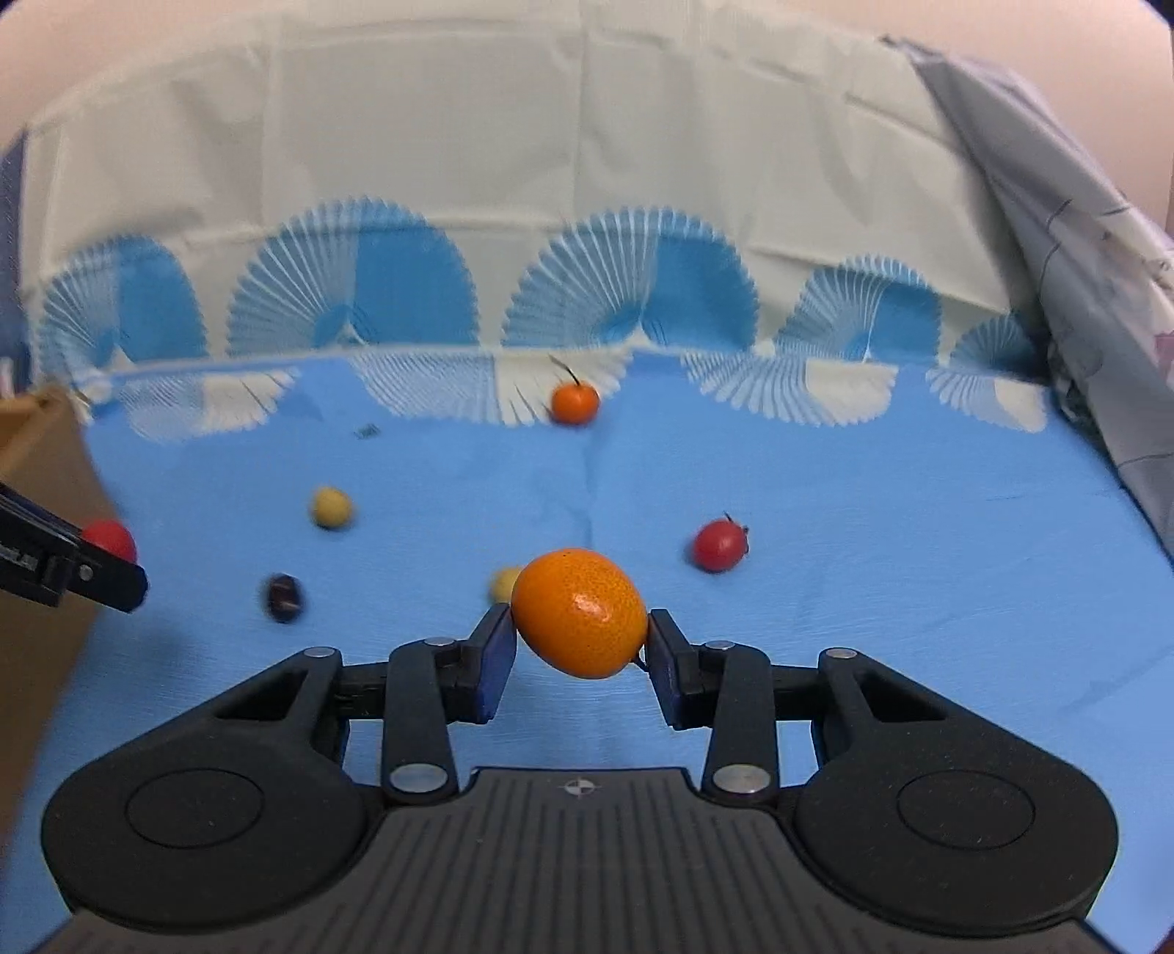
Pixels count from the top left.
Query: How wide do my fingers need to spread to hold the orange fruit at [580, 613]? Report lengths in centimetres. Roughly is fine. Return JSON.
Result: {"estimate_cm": 4}
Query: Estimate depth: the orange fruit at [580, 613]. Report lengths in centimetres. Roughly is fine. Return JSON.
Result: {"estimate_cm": 13}
